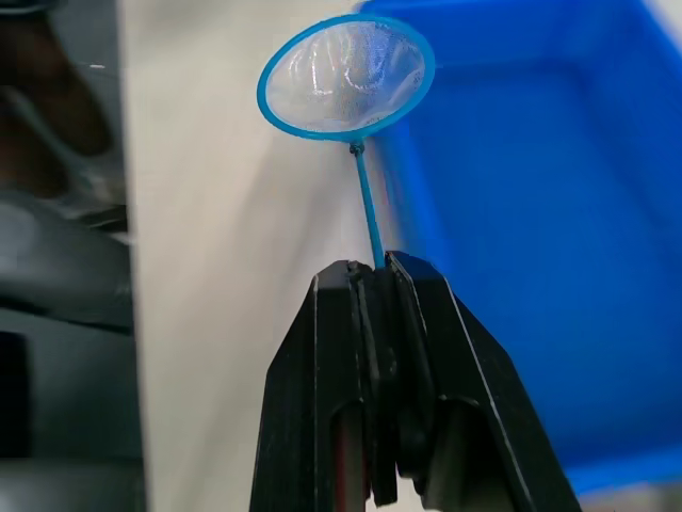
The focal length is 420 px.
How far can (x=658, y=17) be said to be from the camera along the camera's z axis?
233mm

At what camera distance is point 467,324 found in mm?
66

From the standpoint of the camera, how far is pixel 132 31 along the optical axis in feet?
1.115

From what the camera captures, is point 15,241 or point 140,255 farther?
point 15,241

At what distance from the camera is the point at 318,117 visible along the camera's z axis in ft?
0.592

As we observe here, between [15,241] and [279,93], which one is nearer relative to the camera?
[279,93]

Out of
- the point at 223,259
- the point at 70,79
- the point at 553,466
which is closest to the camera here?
the point at 553,466

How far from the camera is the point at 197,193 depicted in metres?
0.265

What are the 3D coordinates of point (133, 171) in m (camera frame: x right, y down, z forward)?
(-0.138, -0.054, 0.274)

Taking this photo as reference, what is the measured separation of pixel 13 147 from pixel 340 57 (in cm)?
94.6

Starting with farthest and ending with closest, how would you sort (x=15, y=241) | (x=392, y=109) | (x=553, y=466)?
1. (x=15, y=241)
2. (x=392, y=109)
3. (x=553, y=466)

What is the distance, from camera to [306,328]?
0.067 metres

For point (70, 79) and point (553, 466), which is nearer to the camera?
point (553, 466)

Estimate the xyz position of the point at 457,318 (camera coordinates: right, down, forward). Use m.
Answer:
(0.019, 0.010, 0.066)

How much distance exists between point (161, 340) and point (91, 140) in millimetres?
877

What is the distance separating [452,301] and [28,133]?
106.6 cm

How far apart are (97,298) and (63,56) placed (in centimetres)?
68.4

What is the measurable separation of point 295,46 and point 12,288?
349 mm

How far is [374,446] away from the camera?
0.063 meters

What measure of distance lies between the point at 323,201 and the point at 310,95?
8.2cm

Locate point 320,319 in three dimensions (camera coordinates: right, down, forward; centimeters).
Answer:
(-0.3, 1.1, 6.6)

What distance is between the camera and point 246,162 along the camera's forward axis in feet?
0.898

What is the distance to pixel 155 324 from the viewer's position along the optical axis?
0.741 ft
